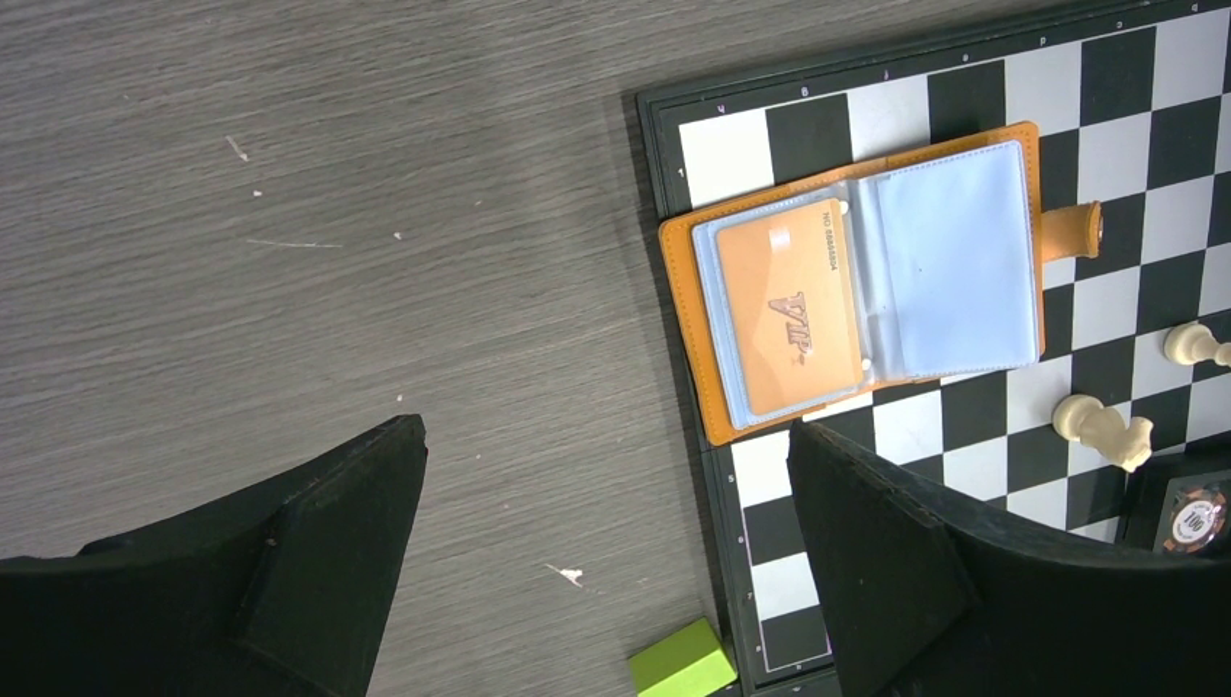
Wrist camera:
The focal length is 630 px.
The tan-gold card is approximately 5cm in width.
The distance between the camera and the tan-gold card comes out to 26cm.
